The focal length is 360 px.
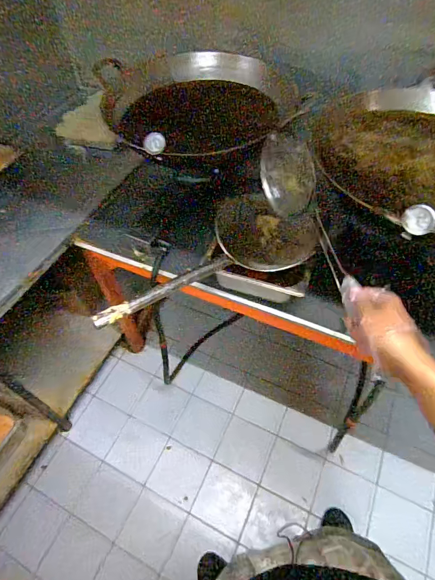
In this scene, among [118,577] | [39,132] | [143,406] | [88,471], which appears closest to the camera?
[39,132]

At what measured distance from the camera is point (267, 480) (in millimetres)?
1426

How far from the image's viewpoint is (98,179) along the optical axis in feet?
3.99

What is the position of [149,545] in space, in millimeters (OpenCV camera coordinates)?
(-242, 909, 1312)

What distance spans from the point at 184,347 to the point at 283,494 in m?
0.71

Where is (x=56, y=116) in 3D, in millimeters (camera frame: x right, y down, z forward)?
(-535, -577, 1162)

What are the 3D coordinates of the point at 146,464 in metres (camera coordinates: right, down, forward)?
(-0.284, 0.695, 1.457)

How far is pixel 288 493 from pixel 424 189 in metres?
1.17

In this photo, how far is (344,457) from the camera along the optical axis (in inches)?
57.88

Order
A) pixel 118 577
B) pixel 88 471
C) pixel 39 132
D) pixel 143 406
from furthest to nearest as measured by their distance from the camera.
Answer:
1. pixel 143 406
2. pixel 88 471
3. pixel 118 577
4. pixel 39 132

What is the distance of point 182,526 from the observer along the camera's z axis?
52.90 inches

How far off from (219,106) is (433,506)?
5.022 feet

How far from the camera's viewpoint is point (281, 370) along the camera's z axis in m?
1.58

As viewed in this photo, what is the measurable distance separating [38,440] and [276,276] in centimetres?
114.8

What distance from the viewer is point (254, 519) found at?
4.462 feet

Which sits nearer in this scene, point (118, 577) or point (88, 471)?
point (118, 577)

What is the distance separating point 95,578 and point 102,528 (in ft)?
0.46

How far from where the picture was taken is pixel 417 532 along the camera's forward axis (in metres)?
1.33

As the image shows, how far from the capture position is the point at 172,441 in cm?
150.7

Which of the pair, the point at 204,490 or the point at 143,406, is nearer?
the point at 204,490

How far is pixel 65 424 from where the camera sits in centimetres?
147.8

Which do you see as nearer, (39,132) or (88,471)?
(39,132)

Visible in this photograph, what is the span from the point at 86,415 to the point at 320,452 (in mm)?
986
